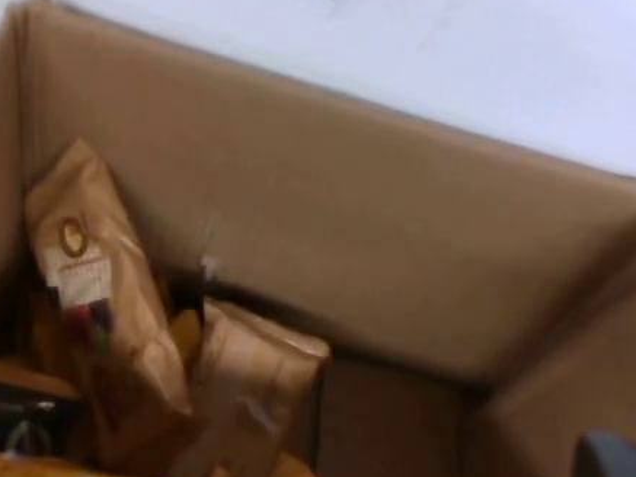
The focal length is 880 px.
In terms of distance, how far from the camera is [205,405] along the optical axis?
433 millimetres

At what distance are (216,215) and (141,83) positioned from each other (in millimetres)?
88

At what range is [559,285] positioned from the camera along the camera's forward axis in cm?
41.5

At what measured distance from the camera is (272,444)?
43.1 centimetres

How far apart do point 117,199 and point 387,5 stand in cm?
16.9

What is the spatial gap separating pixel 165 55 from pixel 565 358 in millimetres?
226

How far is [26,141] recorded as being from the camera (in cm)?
40.2

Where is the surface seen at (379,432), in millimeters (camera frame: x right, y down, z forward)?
(33, 106, 480)

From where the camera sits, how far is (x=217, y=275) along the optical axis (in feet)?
1.53

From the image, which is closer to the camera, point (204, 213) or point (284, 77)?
point (284, 77)

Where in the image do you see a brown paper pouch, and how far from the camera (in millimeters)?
(92,284), 417 millimeters

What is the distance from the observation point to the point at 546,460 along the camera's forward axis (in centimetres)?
40.3

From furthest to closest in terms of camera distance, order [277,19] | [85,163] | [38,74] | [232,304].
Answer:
[232,304]
[85,163]
[38,74]
[277,19]

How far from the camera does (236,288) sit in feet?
1.55

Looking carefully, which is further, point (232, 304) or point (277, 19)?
point (232, 304)

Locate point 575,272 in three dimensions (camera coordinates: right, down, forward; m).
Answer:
(0.117, 0.016, 0.403)

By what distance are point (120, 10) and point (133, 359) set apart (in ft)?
0.53

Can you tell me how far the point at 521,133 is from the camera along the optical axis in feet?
1.18
